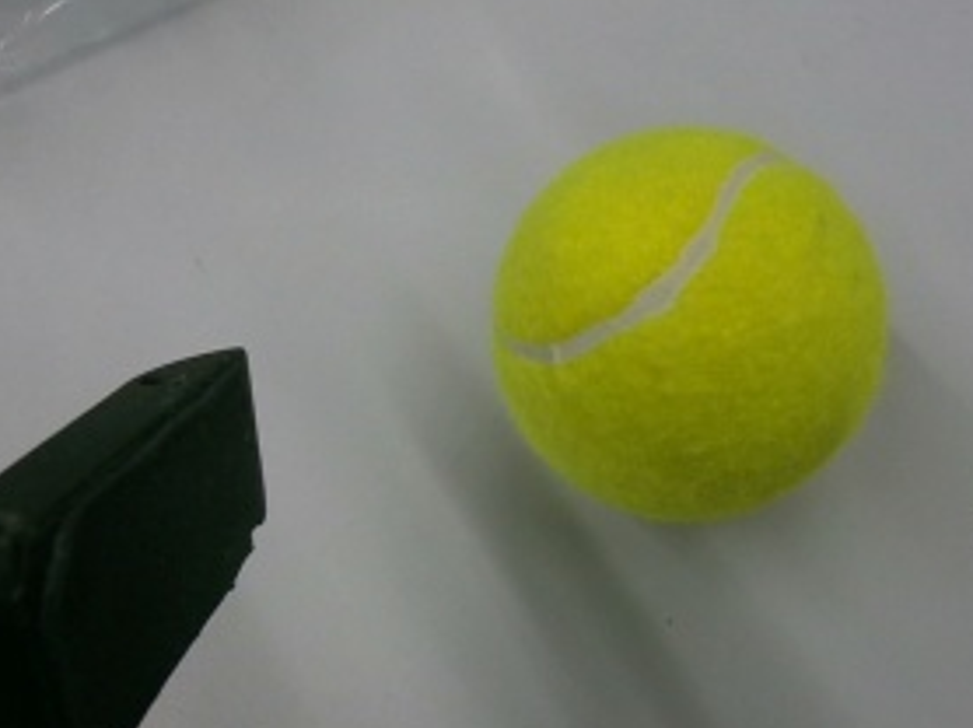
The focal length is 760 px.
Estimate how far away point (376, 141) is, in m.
0.190
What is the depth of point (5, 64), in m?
0.203
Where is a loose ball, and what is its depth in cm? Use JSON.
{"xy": [694, 320], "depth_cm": 10.1}
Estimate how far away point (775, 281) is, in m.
0.102
